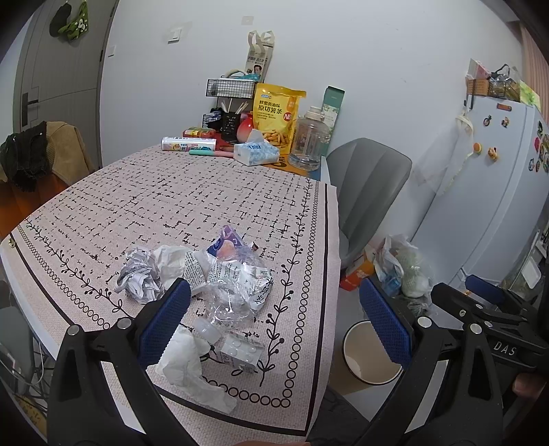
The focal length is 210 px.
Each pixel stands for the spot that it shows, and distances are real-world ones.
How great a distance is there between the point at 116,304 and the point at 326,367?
0.268 meters

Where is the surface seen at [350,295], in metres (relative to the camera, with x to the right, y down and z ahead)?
(0.492, 0.484, 1.232)

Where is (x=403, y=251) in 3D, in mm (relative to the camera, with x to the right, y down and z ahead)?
(705, 174, 989)

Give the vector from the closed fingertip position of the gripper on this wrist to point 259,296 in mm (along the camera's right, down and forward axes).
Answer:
(-15, 45, 80)

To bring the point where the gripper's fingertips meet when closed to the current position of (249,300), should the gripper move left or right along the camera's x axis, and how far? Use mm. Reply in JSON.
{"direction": "left", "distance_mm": 25}

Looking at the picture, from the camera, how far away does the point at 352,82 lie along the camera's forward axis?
85.2 cm

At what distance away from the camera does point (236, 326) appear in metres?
0.223

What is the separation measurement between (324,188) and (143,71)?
4.782 feet

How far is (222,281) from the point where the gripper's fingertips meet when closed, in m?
0.113

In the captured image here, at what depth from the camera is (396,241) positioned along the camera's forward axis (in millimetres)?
1084

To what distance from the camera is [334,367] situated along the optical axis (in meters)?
0.533

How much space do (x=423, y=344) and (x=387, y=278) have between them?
45.34 inches

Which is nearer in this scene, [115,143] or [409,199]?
[409,199]

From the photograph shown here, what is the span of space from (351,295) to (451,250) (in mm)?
691

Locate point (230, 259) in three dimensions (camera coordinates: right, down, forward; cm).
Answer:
(-4.9, 4.5, 23.2)

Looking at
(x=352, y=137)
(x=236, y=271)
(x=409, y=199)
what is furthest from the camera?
(x=409, y=199)

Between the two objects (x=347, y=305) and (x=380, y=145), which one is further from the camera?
(x=347, y=305)

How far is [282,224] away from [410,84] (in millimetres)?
1062

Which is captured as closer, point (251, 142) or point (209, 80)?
point (251, 142)

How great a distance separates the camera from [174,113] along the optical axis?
1.118m

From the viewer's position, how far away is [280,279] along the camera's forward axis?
0.980ft

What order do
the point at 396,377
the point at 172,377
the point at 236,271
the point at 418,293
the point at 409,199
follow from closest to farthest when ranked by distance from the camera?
the point at 172,377, the point at 236,271, the point at 396,377, the point at 418,293, the point at 409,199

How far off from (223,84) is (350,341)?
1252 mm

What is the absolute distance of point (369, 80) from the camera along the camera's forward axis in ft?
2.697

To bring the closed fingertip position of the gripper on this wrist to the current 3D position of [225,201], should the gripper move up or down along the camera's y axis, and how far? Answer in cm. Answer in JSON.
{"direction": "up", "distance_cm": 7.5}

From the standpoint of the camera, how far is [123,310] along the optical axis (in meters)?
0.191

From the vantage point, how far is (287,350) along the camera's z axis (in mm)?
207
